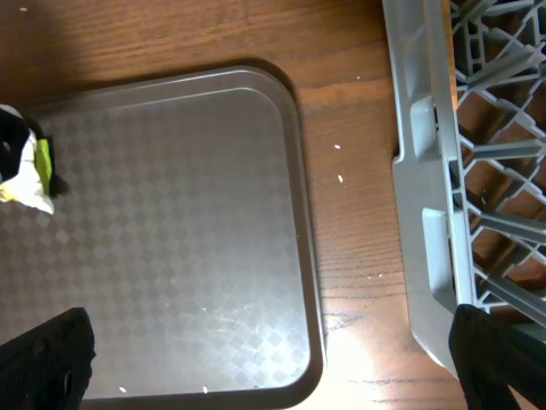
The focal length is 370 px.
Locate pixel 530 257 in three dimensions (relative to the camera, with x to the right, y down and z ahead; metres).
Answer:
(0.211, 0.043, 0.306)

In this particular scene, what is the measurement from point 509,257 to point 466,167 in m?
0.08

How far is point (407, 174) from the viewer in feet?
0.91

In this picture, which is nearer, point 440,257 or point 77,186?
point 440,257

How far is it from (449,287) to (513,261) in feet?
0.33

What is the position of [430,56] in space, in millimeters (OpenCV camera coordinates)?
(88, -83, 207)

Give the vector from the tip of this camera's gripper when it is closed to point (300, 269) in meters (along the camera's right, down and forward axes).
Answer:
(0.027, 0.022, 0.229)

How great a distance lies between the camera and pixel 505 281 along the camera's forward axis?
0.30m

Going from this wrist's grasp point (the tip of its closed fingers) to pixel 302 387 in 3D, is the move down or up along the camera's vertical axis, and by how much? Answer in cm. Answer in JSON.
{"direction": "down", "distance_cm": 13.0}

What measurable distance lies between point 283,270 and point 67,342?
9.86 inches

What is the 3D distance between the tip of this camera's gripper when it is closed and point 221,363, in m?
0.27

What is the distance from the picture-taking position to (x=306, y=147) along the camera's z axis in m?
0.32

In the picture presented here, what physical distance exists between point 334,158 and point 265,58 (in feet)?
0.34

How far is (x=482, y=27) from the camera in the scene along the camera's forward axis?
278 millimetres

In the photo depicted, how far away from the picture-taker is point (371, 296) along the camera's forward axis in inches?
12.75

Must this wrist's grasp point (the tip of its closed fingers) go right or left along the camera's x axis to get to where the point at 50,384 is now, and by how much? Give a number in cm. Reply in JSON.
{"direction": "left", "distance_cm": 4.6}

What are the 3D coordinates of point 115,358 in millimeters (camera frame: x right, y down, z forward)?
(-150, 146, 347)

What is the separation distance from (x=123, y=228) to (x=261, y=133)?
0.15 meters

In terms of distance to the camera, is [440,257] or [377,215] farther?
[377,215]

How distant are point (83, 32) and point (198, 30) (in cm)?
10.7

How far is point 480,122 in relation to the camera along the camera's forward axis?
0.989ft

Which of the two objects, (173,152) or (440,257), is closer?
(440,257)

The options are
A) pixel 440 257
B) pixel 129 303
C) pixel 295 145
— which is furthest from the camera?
pixel 129 303

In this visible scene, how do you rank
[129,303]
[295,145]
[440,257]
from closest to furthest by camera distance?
[440,257]
[295,145]
[129,303]

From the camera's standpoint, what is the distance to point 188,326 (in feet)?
1.11

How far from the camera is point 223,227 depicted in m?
0.33

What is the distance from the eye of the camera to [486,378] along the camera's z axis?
8.4 centimetres
